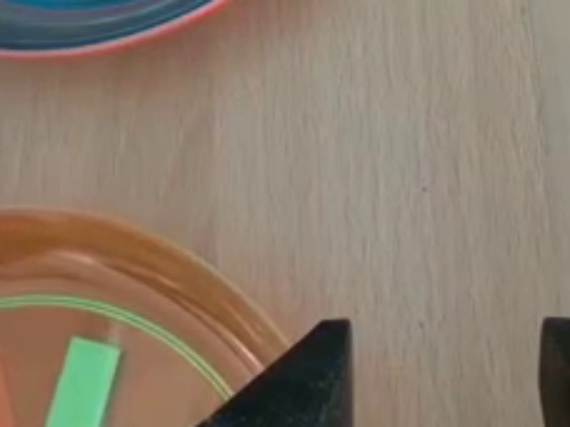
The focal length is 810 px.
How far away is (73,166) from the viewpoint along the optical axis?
0.195 metres

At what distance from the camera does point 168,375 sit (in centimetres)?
17.6

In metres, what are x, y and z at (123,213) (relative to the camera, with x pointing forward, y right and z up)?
(0.187, -0.035, 0.000)

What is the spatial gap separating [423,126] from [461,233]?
26 millimetres

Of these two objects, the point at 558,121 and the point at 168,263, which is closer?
the point at 168,263

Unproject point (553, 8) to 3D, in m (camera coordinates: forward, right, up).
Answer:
(0.334, 0.114, 0.087)

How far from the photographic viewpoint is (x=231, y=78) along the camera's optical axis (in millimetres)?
190

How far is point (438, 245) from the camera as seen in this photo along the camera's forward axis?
0.171 metres

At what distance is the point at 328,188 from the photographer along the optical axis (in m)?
0.179

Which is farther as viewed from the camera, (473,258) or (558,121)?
(558,121)

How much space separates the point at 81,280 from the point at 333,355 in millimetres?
104

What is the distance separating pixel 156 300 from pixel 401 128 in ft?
0.213

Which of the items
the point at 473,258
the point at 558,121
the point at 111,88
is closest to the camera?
the point at 473,258

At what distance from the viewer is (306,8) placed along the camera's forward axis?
19.1 centimetres

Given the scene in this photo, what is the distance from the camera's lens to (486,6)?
182 millimetres

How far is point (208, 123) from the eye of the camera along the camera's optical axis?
0.188m

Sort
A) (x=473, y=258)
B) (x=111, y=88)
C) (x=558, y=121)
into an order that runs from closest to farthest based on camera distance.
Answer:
(x=473, y=258), (x=111, y=88), (x=558, y=121)

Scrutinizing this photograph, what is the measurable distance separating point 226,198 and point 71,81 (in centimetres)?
5.2

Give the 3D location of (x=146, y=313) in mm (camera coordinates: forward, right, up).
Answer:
(178, -29, -21)

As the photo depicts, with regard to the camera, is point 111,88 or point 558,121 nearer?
point 111,88

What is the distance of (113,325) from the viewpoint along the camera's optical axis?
0.181 m
